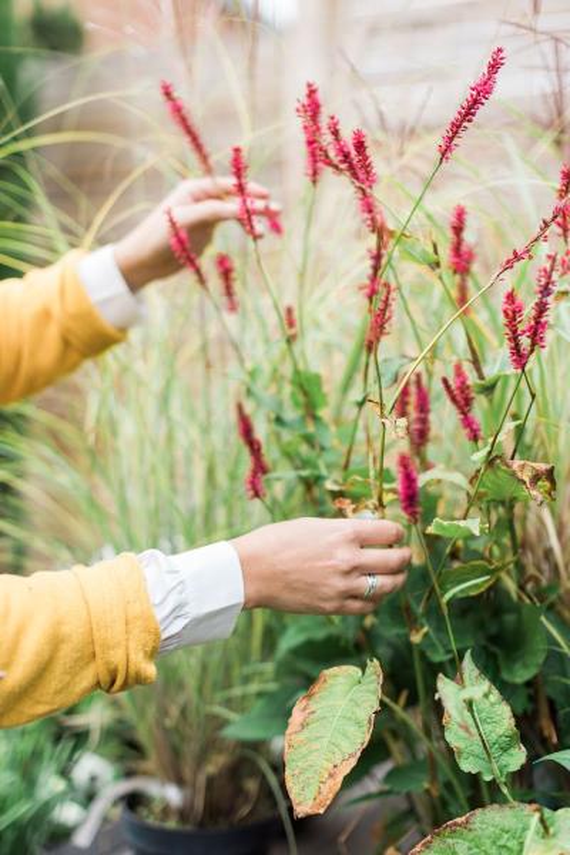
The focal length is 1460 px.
<question>From where the camera sits, does the red flower spike @ (472, 104) lie nearer than the plant pot rim @ (193, 830)?</question>
<answer>yes</answer>
<question>Range to the large green leaf @ (329, 734)? (in inches) Roughly is fine.</question>
<answer>roughly 40 inches</answer>
<question>Tell me the distance from the camera to the spot at (525, 335). (in inches) Roughly is fine.</question>
<answer>roughly 40 inches</answer>
<question>How far from the plant pot rim @ (193, 830) is the red flower spike @ (472, 104)? (in inches) Roughly is fine.</question>
<answer>roughly 35 inches</answer>
